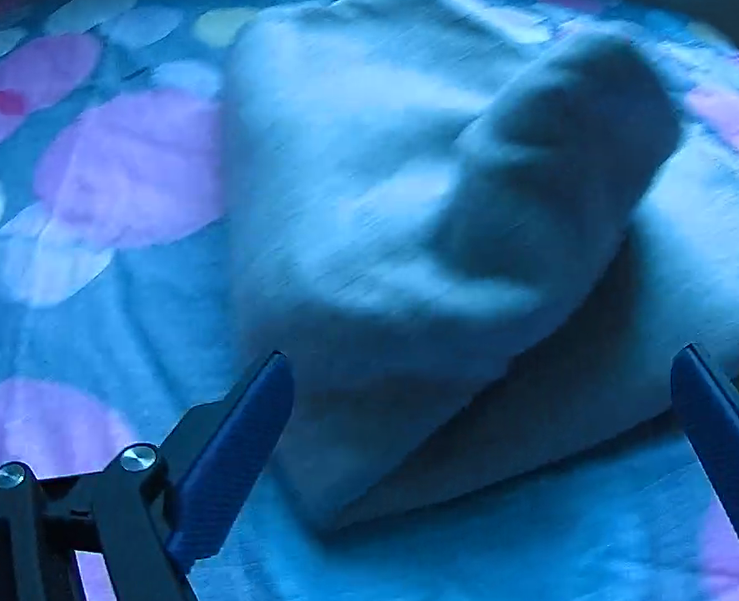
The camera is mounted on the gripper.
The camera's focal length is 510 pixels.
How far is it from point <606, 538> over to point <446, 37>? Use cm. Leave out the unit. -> 28.7
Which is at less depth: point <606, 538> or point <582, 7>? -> point <606, 538>
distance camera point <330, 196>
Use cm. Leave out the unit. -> 19.2
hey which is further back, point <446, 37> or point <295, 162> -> point <446, 37>
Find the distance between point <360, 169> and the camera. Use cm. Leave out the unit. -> 20.3
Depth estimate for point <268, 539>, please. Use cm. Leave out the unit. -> 17.7
